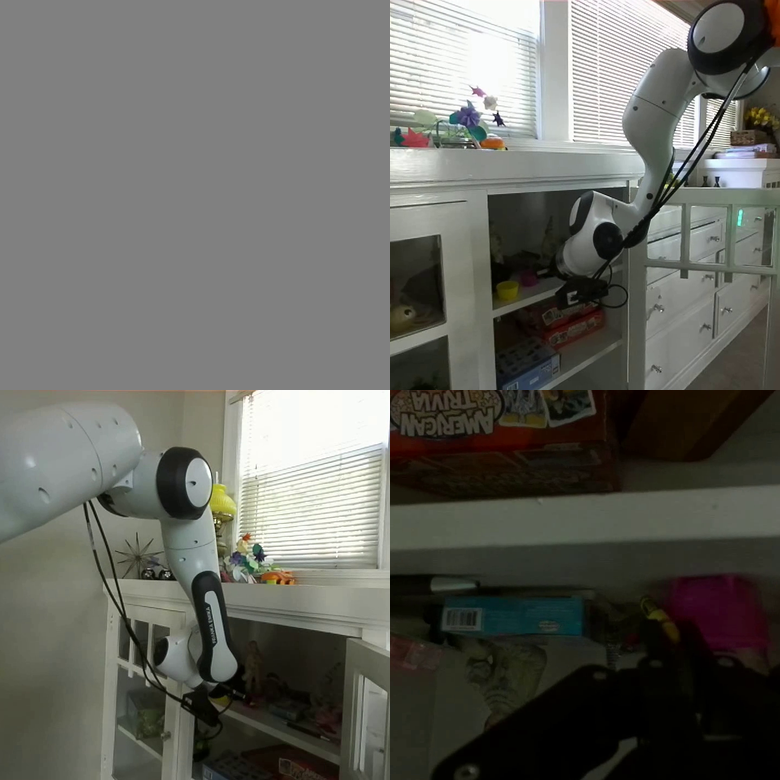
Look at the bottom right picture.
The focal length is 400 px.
In this photo, of the red trivia box at pixel (463,436) and the blue box at pixel (513,615), the more distant one is the red trivia box.
The distance between the lens and point (608,609) is 28.1 centimetres.
Point (498,694) has a depth from the camera of 37.0 centimetres.
The magenta cup at pixel (719,609) appears at a camera distance of 19.6 centimetres.
Measured from the camera, point (576,581) is 22.5 centimetres away.
The camera is separated from point (409,598) by 26.6 centimetres.
Depth comparison of point (727,646) and point (569,632): the farther is point (569,632).
